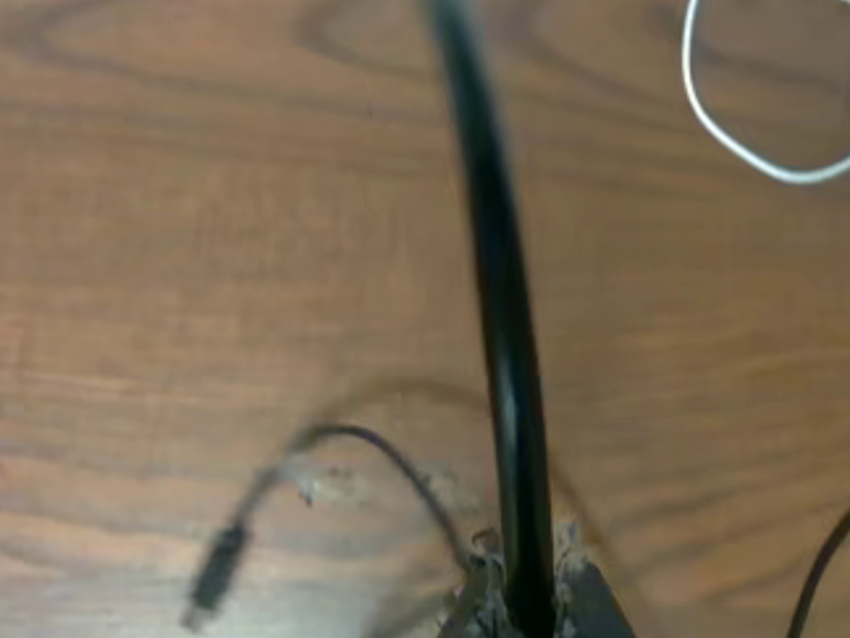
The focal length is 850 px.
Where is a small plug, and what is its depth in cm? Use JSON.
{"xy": [226, 550], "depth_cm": 37.9}
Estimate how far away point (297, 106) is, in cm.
40.1
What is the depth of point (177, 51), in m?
0.399
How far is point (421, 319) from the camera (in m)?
0.395
